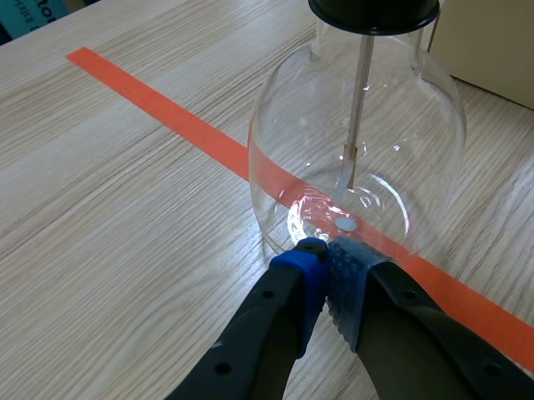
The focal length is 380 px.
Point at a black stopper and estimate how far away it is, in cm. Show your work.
Pixel: (362, 16)
Endpoints: (319, 17), (435, 17)
Size in pixels = 435 - 319 = 116 px
Physical size: about 3.4 cm
Depth = focal length * physical size / size in pixels = 380 * 3.4 / 116 = 11.1 cm
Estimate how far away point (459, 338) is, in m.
0.083
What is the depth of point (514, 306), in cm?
18.0
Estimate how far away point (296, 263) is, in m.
0.122
